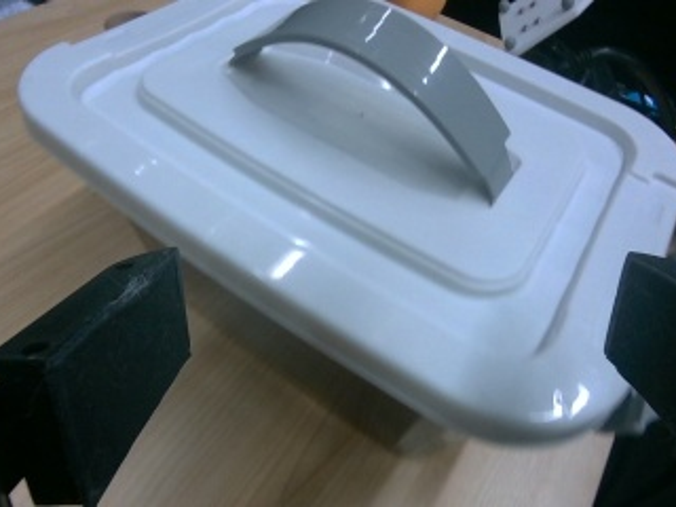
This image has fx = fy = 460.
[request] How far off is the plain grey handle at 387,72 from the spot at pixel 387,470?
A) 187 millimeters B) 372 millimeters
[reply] A
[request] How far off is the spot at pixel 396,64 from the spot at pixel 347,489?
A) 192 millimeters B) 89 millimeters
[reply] A
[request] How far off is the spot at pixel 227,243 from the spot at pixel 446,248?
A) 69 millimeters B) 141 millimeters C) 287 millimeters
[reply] A
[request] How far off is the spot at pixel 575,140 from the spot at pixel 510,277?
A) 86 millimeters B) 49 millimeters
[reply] A
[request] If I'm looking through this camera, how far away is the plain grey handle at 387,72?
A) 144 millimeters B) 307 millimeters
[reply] A
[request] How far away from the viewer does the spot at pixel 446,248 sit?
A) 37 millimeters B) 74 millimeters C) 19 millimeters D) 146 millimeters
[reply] D
